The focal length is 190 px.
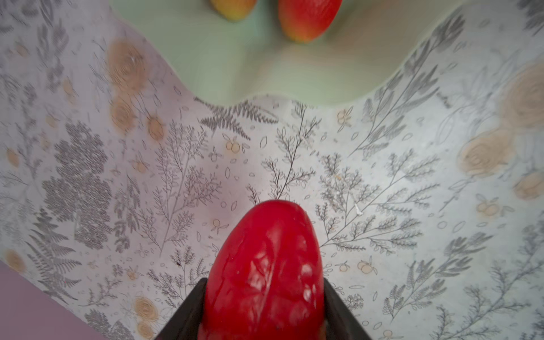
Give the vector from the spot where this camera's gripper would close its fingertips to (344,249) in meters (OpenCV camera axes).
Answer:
(0.076, 0.013, 0.086)

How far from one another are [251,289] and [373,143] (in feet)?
0.448

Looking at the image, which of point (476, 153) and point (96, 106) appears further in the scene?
point (96, 106)

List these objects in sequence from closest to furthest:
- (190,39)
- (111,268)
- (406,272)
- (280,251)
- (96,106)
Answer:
(280,251) < (190,39) < (406,272) < (96,106) < (111,268)

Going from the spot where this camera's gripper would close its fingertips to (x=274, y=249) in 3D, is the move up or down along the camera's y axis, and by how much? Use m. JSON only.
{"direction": "up", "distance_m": 0.024}

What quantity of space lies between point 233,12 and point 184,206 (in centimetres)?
16.8

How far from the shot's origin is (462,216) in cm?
15.1

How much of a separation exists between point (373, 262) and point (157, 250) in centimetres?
23.8

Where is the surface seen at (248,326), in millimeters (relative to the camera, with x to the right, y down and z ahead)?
(-6, 51, 69)

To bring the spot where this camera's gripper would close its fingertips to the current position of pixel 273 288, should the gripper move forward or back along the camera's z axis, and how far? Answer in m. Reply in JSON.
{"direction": "back", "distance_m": 0.022}

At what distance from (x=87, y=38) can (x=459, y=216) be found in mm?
356

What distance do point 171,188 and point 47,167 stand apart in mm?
173

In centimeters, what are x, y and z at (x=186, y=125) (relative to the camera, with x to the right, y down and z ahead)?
(-7.4, -4.6, 18.0)

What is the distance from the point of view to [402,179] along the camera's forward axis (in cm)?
15.3

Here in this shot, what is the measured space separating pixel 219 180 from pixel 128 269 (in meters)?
0.188

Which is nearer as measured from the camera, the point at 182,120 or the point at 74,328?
the point at 182,120

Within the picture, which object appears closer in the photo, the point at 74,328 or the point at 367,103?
the point at 367,103

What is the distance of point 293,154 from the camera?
0.545 feet

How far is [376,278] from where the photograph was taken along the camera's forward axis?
181 mm

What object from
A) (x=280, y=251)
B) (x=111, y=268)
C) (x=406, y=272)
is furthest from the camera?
(x=111, y=268)

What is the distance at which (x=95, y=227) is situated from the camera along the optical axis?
0.797ft

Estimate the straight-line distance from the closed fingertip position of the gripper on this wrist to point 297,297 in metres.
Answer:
0.027

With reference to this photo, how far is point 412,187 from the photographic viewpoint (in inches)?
6.02

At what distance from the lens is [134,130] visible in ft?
0.636

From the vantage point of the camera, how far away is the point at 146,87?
178 millimetres

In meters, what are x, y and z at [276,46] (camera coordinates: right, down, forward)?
(0.008, -0.087, 0.136)

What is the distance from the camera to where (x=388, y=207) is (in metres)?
0.161
